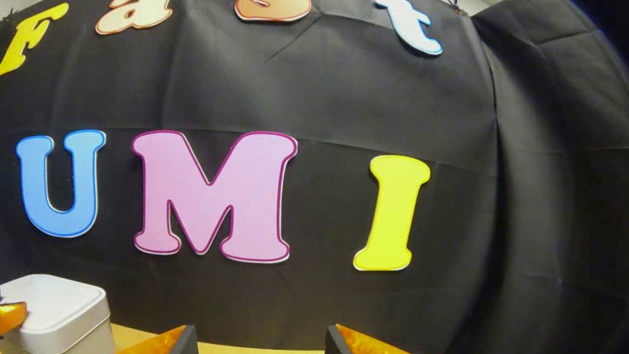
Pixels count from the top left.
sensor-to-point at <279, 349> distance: 23.1 inches
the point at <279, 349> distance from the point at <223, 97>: 28.8 inches
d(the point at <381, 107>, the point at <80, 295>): 29.5 inches
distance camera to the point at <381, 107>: 24.2 inches
